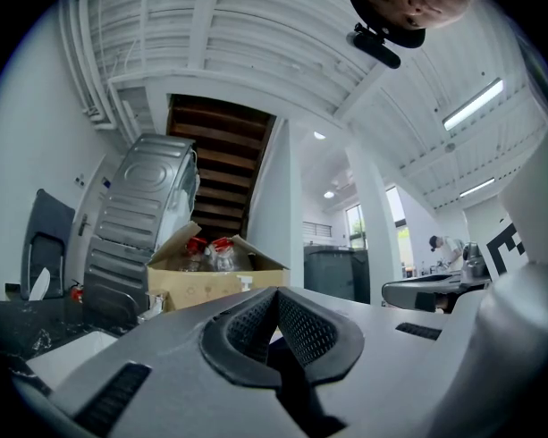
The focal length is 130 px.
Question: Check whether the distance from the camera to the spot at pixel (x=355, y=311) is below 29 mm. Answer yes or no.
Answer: No

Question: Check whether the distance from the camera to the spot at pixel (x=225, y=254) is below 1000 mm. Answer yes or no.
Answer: Yes

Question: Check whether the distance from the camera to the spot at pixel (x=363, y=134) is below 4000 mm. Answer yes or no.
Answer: Yes

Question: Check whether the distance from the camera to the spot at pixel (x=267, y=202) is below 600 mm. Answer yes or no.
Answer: No

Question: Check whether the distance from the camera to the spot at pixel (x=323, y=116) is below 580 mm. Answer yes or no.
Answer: No

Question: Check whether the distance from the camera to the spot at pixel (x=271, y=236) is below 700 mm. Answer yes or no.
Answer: No

